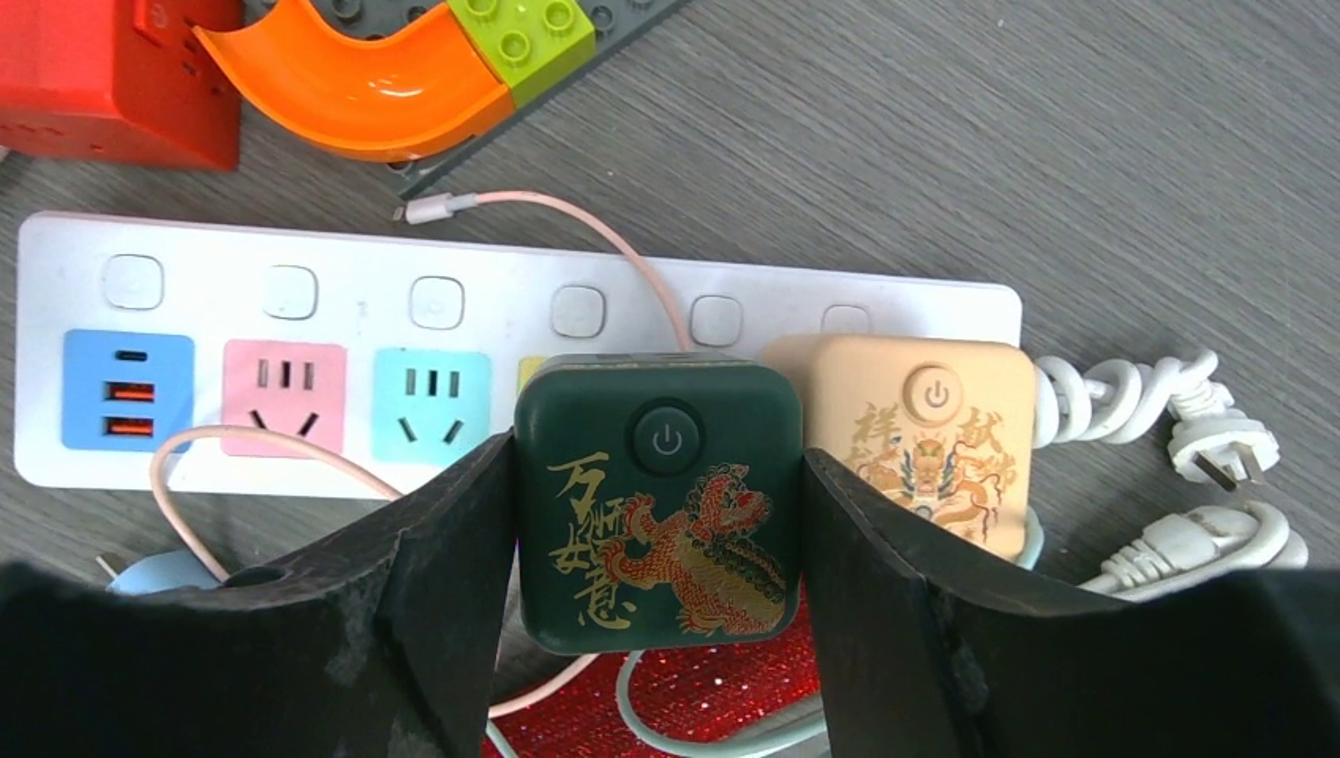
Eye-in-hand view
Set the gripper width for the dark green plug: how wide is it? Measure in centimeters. Looks like 5.4 centimetres.
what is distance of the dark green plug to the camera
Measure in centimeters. About 12.9 centimetres from the camera.
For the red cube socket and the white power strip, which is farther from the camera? I'd go with the white power strip.
